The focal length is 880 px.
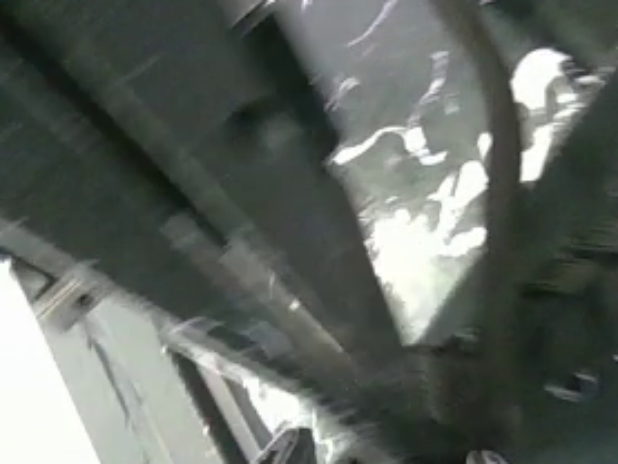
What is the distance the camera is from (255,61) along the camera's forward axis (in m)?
0.132

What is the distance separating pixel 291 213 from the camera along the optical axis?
139 mm

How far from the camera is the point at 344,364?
0.146m

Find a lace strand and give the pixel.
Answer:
(491,166)

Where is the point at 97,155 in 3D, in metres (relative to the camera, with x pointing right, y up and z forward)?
(-0.029, 0.010, 0.128)

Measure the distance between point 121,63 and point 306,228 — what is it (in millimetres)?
37

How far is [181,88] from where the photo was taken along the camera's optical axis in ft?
0.418

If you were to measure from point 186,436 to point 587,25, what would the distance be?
0.278 meters

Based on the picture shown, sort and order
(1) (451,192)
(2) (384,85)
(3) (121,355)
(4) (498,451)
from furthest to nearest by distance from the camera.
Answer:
(3) (121,355)
(2) (384,85)
(1) (451,192)
(4) (498,451)

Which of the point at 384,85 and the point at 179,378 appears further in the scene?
the point at 179,378

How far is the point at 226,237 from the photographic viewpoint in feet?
0.458

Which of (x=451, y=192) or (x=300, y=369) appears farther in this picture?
(x=451, y=192)

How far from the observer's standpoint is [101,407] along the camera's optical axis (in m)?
0.494

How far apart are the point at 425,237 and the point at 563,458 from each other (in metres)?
0.115

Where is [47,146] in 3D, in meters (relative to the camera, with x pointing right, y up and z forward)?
(-0.035, 0.011, 0.124)

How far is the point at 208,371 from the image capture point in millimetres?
413

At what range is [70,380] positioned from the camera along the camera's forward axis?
52.6 centimetres
